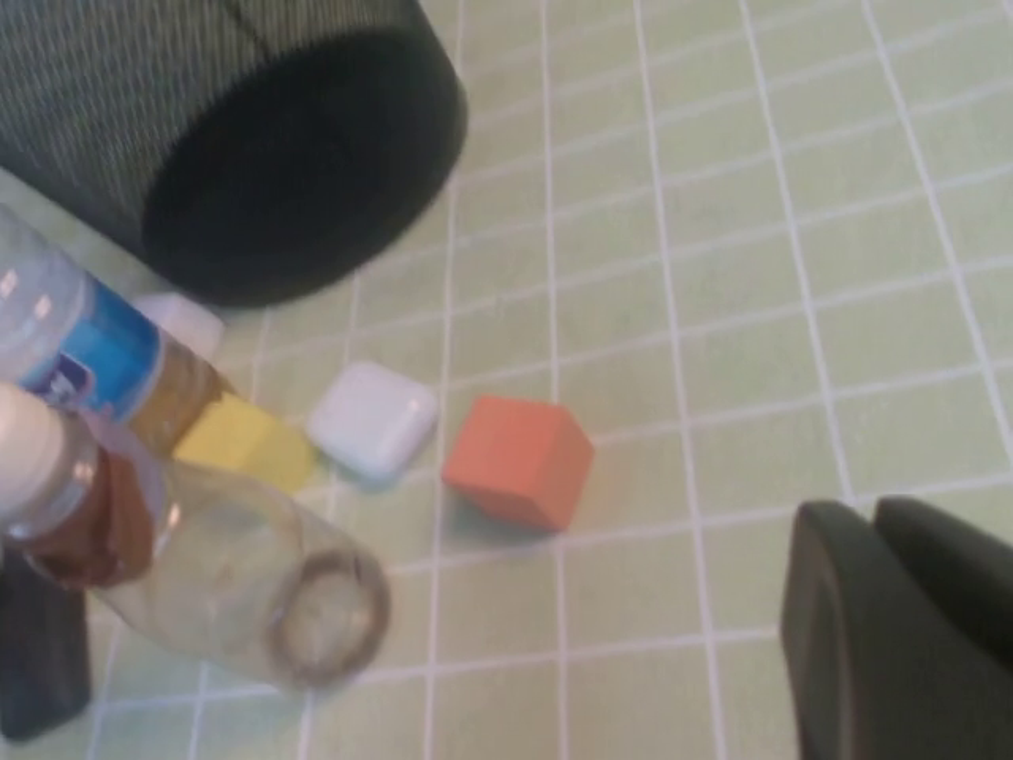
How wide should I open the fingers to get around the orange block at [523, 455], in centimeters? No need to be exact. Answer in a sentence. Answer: The width of the orange block at [523, 455] is 5 cm.
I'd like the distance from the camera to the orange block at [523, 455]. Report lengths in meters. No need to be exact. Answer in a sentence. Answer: The distance between the lens and the orange block at [523, 455] is 0.31 m.
